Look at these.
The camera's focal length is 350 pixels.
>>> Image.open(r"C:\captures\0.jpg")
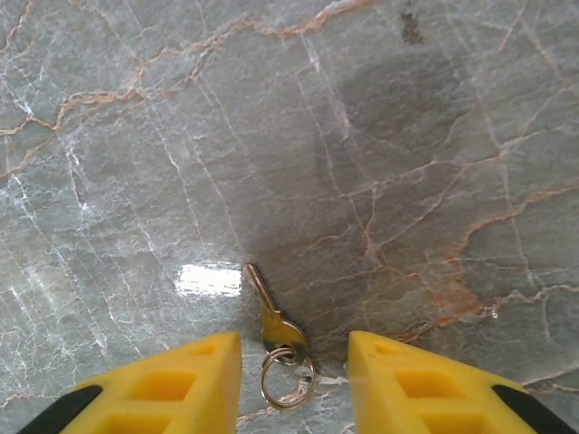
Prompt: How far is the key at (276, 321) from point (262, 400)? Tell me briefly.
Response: Close to 2.9 cm.

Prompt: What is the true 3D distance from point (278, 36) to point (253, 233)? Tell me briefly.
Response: My estimate is 4.7 cm.

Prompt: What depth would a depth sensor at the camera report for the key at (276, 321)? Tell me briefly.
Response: 9.6 cm, roughly.

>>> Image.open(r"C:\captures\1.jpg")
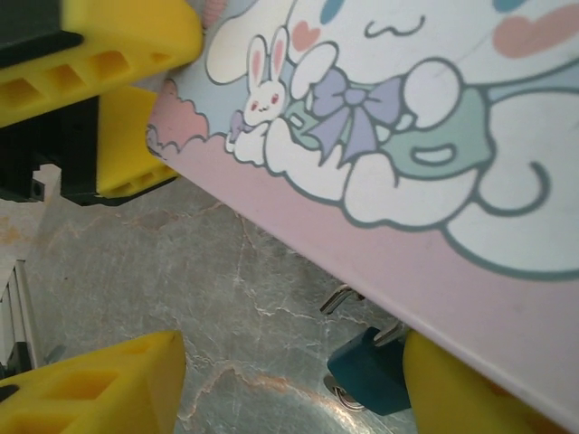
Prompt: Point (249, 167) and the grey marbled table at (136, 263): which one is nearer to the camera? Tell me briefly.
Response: Point (249, 167) is closer to the camera.

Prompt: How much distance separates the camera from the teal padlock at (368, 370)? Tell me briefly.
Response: The depth is 10.5 cm.

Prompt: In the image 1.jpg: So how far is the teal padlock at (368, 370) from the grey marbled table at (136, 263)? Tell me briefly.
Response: Around 22.0 cm, point to point.

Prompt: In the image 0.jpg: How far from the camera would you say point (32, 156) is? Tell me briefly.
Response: Point (32, 156) sits about 10.3 cm away.

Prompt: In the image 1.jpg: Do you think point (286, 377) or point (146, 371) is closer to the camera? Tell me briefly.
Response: Point (146, 371) is closer to the camera.

